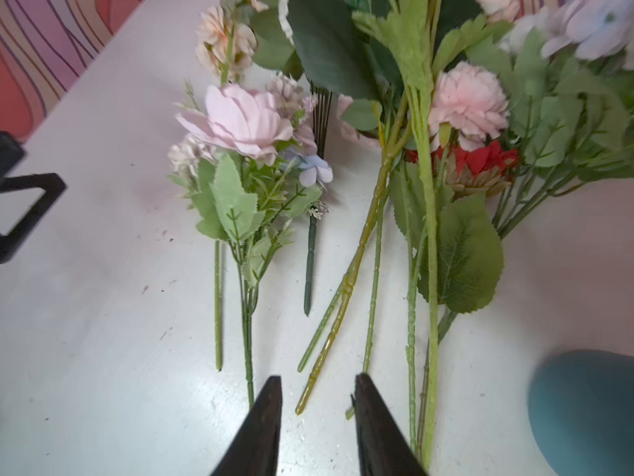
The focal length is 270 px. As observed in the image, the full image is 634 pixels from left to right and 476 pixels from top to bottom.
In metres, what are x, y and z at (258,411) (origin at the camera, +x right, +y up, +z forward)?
(-0.016, -0.045, 0.074)

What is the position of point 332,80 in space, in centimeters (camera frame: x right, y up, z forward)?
(1.2, 11.2, 20.1)

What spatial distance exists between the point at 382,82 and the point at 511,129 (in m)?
0.11

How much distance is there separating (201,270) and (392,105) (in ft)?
0.83

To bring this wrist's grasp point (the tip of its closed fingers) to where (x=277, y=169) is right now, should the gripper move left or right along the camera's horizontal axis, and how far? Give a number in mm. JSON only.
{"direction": "left", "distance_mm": 30}

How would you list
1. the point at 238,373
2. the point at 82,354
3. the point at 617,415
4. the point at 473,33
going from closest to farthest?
the point at 617,415 → the point at 473,33 → the point at 238,373 → the point at 82,354

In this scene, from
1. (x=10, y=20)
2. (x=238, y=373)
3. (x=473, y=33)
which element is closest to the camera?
(x=473, y=33)

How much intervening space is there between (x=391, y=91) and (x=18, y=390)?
0.50 meters

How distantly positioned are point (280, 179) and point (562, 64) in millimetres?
208

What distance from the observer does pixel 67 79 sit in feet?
1.53

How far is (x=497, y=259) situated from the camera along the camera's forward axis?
192 mm

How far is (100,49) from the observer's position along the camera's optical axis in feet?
1.59

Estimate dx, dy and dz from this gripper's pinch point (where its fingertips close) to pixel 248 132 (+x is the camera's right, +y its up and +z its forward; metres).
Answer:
(-0.042, 0.112, 0.071)

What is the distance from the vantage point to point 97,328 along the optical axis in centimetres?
30.5

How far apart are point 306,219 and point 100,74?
0.42 meters

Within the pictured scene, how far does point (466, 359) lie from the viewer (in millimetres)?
233

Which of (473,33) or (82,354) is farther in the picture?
(82,354)

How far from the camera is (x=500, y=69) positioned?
0.20m

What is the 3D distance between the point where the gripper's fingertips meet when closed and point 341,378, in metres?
0.17

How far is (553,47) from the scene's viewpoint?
172 millimetres

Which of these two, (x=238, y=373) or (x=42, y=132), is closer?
(x=238, y=373)

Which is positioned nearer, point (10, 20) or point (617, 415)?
point (617, 415)

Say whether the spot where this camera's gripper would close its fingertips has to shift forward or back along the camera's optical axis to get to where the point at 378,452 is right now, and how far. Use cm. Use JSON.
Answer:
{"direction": "back", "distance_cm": 2.7}

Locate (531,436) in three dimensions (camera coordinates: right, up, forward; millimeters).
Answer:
(171, -148, 211)

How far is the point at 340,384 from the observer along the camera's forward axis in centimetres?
24.6

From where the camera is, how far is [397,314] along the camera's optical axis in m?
0.25

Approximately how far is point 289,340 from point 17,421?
318mm
